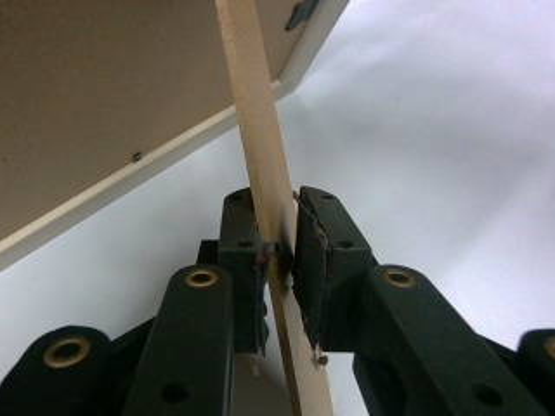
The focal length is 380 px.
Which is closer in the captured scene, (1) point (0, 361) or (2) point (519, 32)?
(1) point (0, 361)

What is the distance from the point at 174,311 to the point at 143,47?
4.20 inches

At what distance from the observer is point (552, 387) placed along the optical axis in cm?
5.6

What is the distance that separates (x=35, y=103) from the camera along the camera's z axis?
0.115m

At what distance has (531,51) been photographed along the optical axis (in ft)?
1.004

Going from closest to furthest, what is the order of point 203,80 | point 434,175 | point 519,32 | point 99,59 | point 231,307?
point 231,307, point 99,59, point 203,80, point 434,175, point 519,32

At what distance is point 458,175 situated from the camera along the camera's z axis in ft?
0.751

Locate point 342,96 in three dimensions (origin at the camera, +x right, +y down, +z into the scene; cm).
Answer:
(4.3, -7.6, 26.1)

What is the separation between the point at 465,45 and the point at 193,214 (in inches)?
9.96

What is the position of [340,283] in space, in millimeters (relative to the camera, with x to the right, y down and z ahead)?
(13, 16, 80)

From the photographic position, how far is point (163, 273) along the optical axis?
0.589ft

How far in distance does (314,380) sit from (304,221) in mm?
44

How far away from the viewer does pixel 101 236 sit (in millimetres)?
187

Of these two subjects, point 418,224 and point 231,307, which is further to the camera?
point 418,224

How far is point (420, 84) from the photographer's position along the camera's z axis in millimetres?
274

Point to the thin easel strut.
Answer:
(261, 146)

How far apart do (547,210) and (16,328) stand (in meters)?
0.277

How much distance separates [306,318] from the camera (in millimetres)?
92
